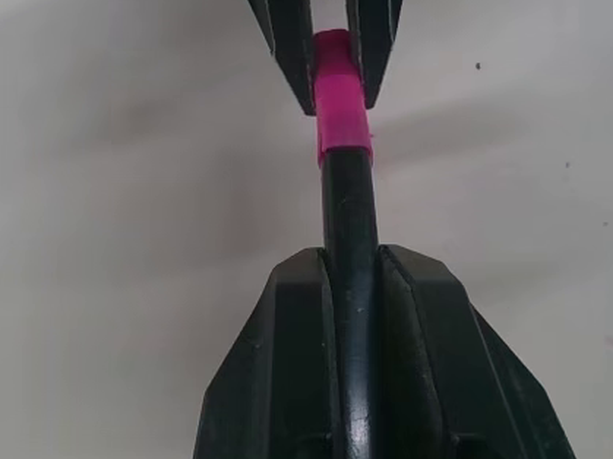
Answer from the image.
I need to know if the black marker at (346, 230) is closer than 7 in to the camera. Write 1 for yes and 0 for no. 1
Distance, the black marker at (346, 230) to point (480, 57)? Answer in a sentence. The actual distance between the black marker at (346, 230) and point (480, 57) is close to 4.8 in.
Please give distance of point (395, 424) from point (423, 370). Answer in a sentence. The straight-line distance between point (395, 424) and point (423, 370) is 0.5 in.
Let me know the depth of point (423, 370). Answer in a sentence. Point (423, 370) lies at roughly 2.6 in from the camera.
What's the camera's distance to point (367, 439)? Answer in a sentence. Seen from the camera, point (367, 439) lies at a depth of 2.9 in.
What's the distance from my viewpoint to point (395, 424)? Answer in a sentence. Measured from the camera, point (395, 424) is 2.9 in away.
Can you tell me which is farther away, point (480, 57) or point (347, 354)? Answer in a sentence. Looking at point (480, 57) and point (347, 354), the one further back is point (480, 57).
does point (477, 158) sit closer to the lens than point (360, 123) does
Write 1 for yes and 0 for no. 0
